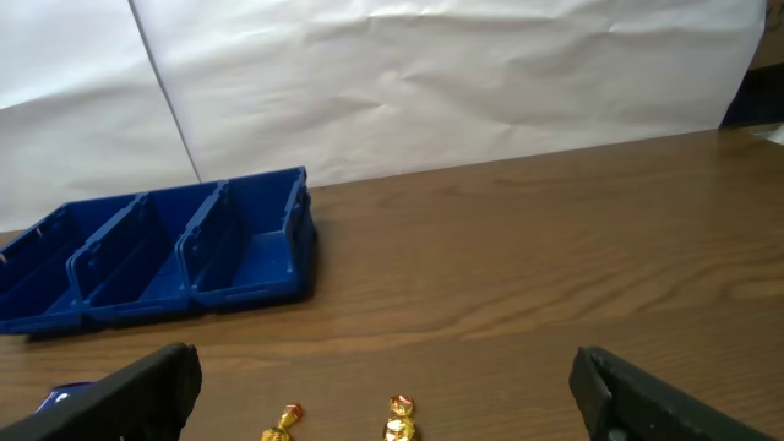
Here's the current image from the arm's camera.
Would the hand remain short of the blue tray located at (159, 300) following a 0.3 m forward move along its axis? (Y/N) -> N.
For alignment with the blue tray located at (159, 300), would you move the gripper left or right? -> left
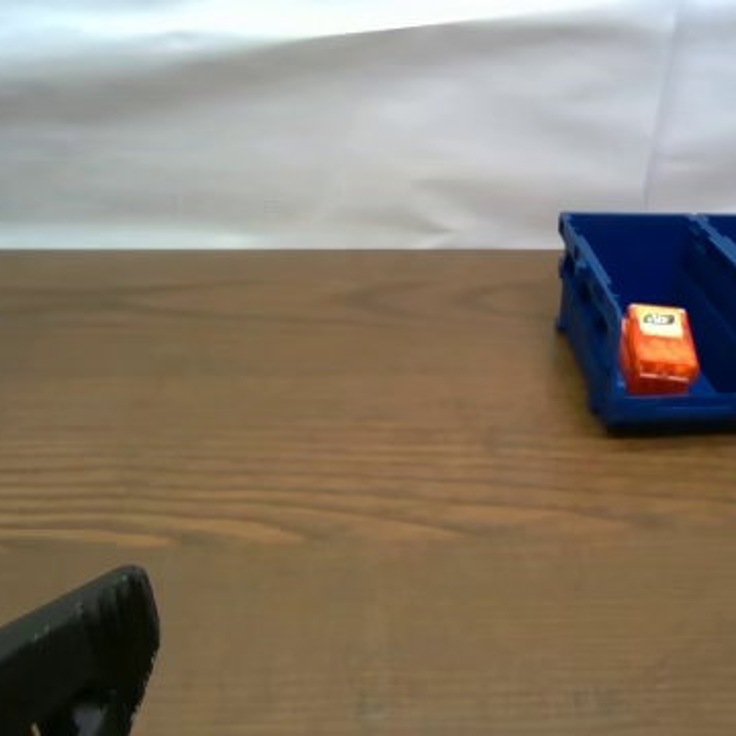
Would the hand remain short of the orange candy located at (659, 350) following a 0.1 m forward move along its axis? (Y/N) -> Y.
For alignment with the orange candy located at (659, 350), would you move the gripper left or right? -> right
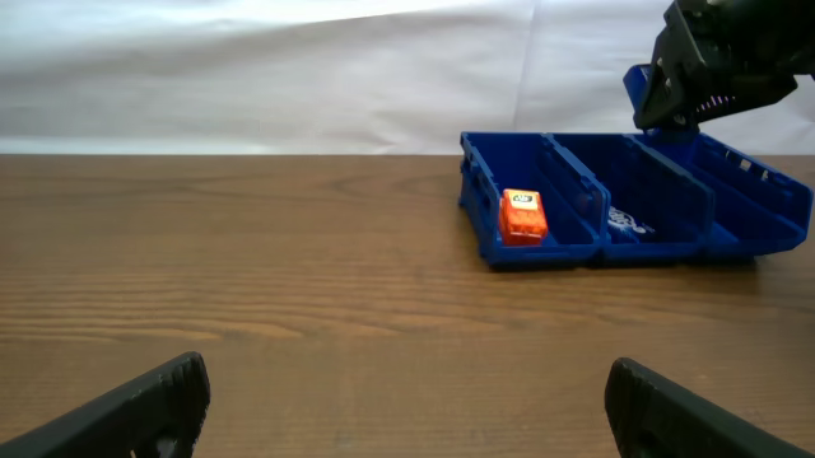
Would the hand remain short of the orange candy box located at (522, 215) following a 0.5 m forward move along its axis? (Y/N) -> N.
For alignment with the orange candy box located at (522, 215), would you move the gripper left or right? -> right
